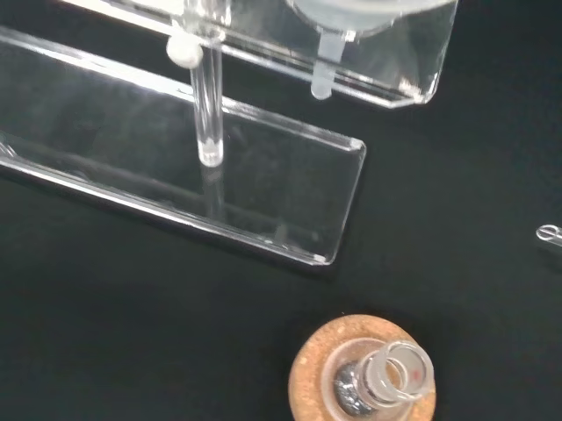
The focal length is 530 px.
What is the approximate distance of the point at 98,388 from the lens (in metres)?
0.305

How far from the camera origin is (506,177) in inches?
15.08

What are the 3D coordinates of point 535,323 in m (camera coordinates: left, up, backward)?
(-0.161, -0.072, -0.346)

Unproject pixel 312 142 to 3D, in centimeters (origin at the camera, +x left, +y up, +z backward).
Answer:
(-2.0, 4.9, -37.6)

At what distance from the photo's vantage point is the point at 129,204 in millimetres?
346

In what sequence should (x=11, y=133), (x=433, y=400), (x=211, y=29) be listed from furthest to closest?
(x=11, y=133)
(x=433, y=400)
(x=211, y=29)

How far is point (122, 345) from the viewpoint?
31.5cm

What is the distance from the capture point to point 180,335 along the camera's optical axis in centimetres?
32.0

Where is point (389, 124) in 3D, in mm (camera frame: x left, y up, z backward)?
(-77, 64, -390)

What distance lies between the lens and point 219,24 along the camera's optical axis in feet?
0.637

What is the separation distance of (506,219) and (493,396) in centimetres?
11.8

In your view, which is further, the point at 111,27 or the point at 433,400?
the point at 111,27

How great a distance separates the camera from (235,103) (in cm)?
38.2

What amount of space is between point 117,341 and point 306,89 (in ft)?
0.710

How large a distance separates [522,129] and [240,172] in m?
0.212

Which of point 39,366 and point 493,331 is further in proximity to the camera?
point 493,331

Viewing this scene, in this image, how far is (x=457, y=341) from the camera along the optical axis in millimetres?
336

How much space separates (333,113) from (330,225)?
0.289 feet

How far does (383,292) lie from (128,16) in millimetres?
226

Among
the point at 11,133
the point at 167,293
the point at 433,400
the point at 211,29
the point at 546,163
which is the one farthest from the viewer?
the point at 546,163

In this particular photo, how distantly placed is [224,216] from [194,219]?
0.019 meters

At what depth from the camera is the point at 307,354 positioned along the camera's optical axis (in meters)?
0.298

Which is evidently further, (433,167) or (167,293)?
(433,167)
